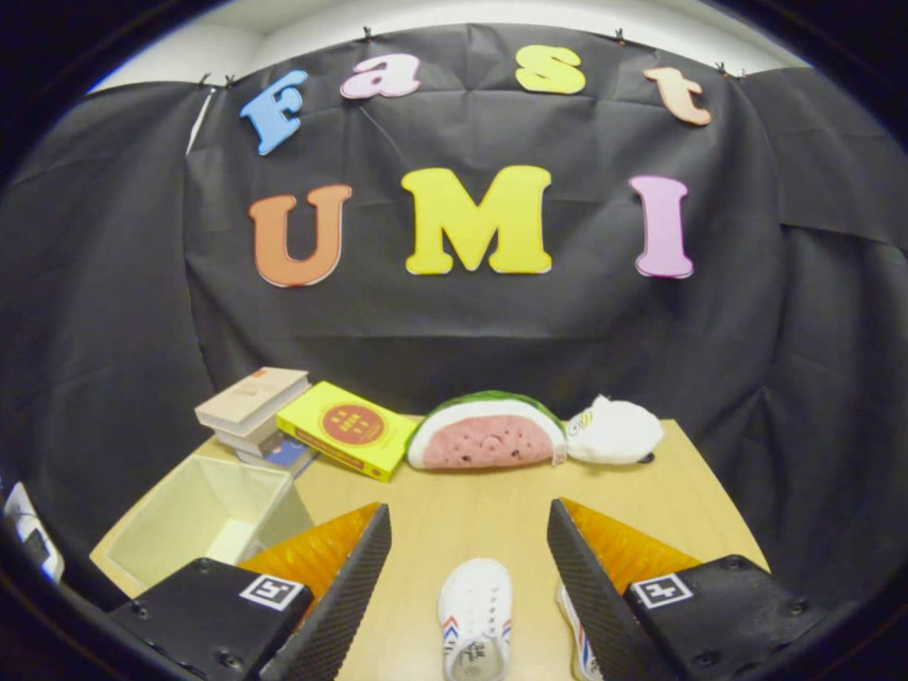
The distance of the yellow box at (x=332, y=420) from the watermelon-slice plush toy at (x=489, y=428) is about 12.1 inches.
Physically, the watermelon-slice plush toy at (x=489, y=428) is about 11.0 inches in length.
